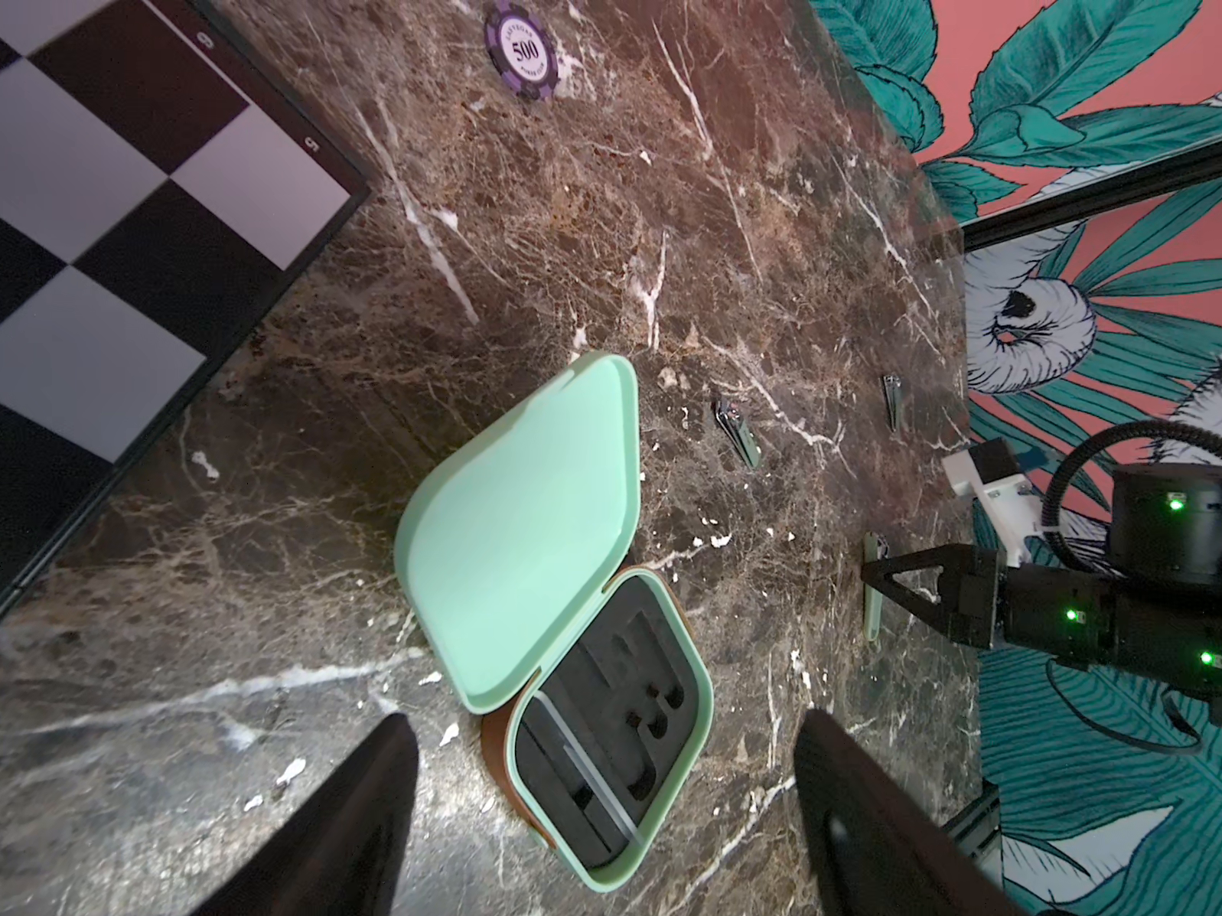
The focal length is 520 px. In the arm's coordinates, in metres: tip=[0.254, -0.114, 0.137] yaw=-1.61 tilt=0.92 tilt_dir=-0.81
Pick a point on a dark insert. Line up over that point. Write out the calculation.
Dark insert: pixel (614, 738)
Going straight down, the gripper lands at: (372, 633)
Offset right in the picture ~ 0.107 m
Offset up in the picture ~ -0.057 m
Picture right, in the arm's axes = (cos(yaw), sin(yaw)) = (cos(-1.61), sin(-1.61)) = (-0.039, -0.999)
Picture up, in the arm's axes = (-sin(yaw), cos(yaw)) = (0.999, -0.039)
Move = offset right * picture right + offset up * picture up = 0.107 * (-0.039, -0.999) + (-0.057) * (0.999, -0.039) = (-0.061, -0.105) m
New position = tip + move = (0.254, -0.114) + (-0.061, -0.105) = (0.193, -0.219) m
Distance to move = sqrt((-0.061)**2 + (-0.105)**2) = 0.121 m
Lined up before moving (within 0.02 m)? 0.121 >= 0.02, so no
